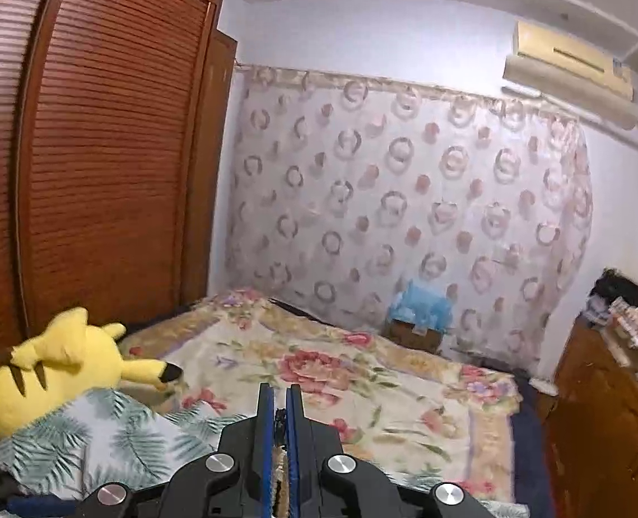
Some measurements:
Check: point (x=65, y=410) nearer than 170mm to camera? Return a boolean.
False
Check: point (x=296, y=418) nearer than 70mm to camera? Return a boolean.
False
Check: point (x=45, y=116) nearer than 300mm to camera? Return a boolean.
False
Check: point (x=177, y=73) nearer than 2000mm to camera? Return a boolean.
True
Check: point (x=43, y=133) nearer than 300mm to camera? Return a boolean.
False
Check: point (x=335, y=487) nearer than 39mm to camera? Return a boolean.
False
Let me know the depth of point (x=428, y=284). [millimetres]
Around 2014mm.
